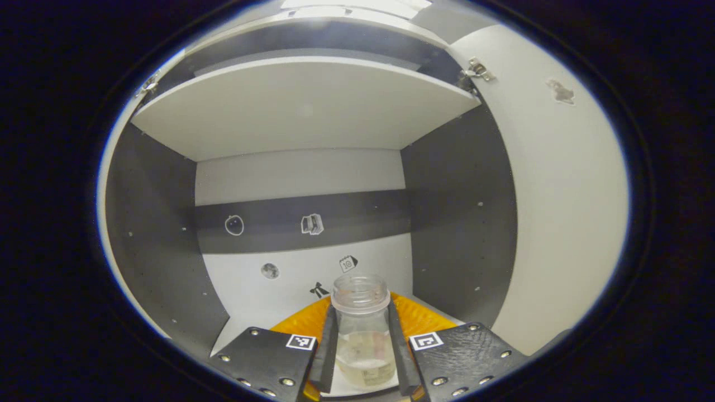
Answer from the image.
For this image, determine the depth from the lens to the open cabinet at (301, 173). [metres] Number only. 0.358
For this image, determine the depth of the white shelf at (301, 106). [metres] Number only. 0.208
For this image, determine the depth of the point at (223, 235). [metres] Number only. 0.298
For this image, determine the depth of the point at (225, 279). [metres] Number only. 0.289
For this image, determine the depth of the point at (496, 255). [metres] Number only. 0.188
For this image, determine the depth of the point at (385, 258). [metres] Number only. 0.393
